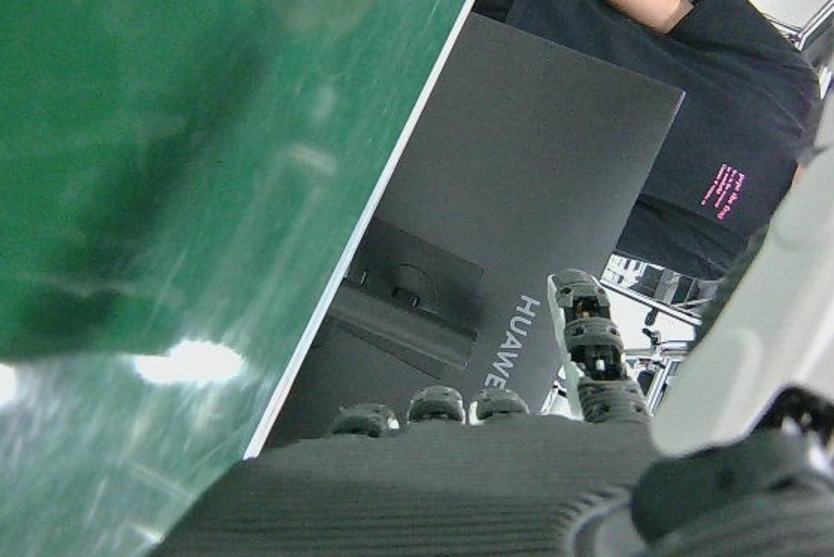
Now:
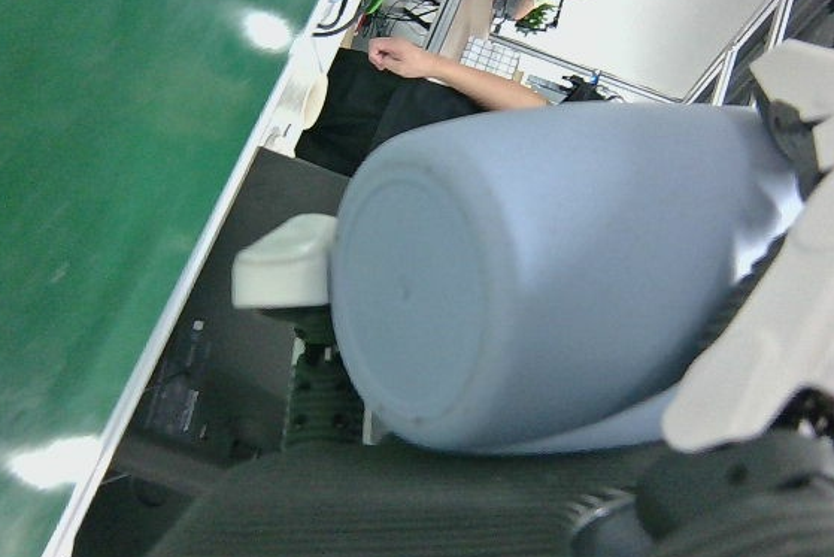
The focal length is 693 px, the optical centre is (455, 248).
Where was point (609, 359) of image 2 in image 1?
out of view
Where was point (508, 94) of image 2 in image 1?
out of view
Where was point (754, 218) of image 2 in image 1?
out of view
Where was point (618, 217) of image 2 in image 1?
out of view
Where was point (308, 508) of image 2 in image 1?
on the gripper
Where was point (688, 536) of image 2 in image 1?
on the gripper
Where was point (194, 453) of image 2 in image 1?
[365, 290]
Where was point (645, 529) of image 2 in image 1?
on the gripper
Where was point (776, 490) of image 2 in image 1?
on the gripper
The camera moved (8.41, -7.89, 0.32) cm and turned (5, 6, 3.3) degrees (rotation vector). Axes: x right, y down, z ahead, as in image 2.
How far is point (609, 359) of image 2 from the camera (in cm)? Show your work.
In image 1: out of view, so can't triangulate
Depth by eye: about 9.7 cm
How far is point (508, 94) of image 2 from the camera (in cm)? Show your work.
In image 1: out of view, so can't triangulate
Depth by eye: about 137.3 cm
